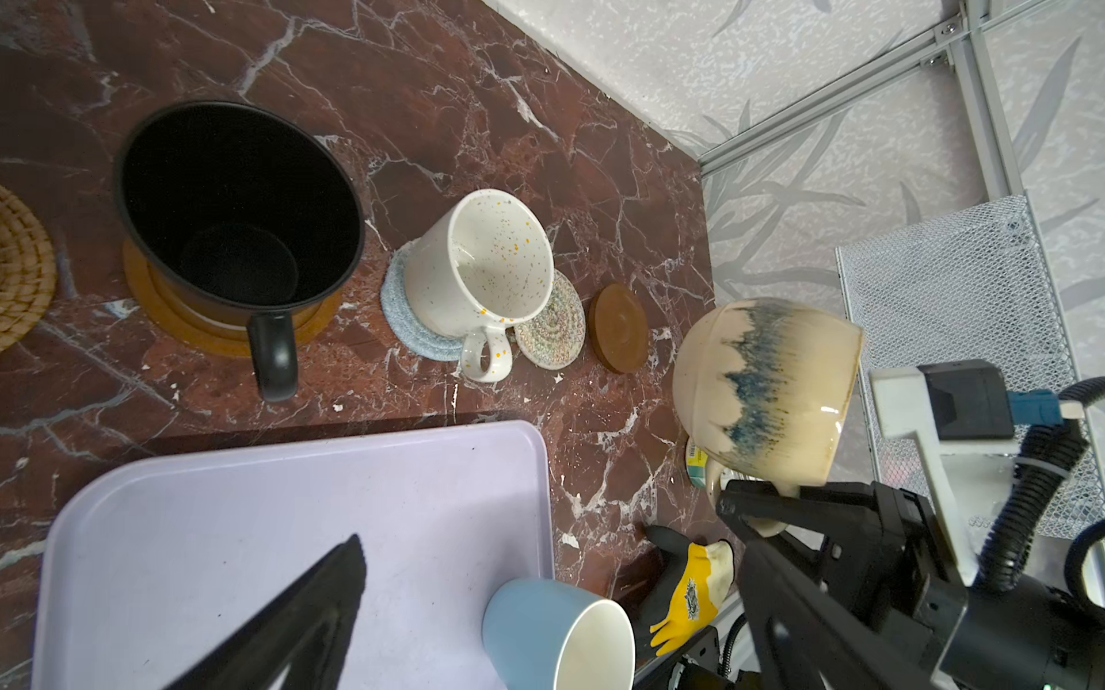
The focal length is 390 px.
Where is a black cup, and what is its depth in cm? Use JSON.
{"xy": [240, 203], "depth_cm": 23.0}
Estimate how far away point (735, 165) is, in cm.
77.8
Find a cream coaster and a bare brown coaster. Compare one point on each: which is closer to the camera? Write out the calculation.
Cream coaster: at (553, 325), depth ≈ 42.5 cm
Bare brown coaster: at (618, 328), depth ≈ 49.6 cm
Compare the depths: 42.5 < 49.6
Answer: cream coaster
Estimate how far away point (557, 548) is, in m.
0.39
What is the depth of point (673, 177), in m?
0.68
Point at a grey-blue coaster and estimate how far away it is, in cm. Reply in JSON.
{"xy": [397, 299], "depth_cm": 31.5}
